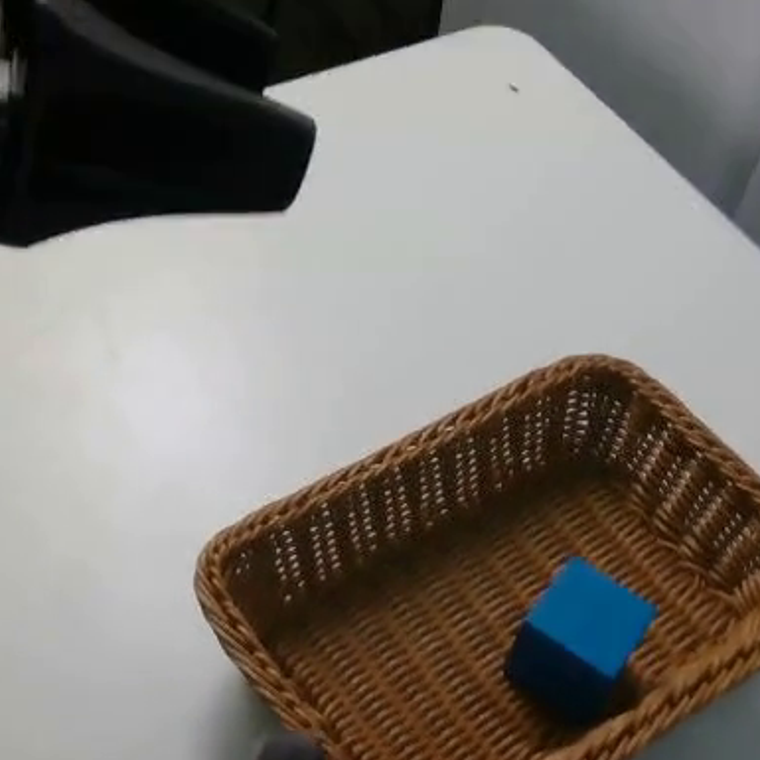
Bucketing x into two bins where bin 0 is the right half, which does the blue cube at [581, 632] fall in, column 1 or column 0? column 0
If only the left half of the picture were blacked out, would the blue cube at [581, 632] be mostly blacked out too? no
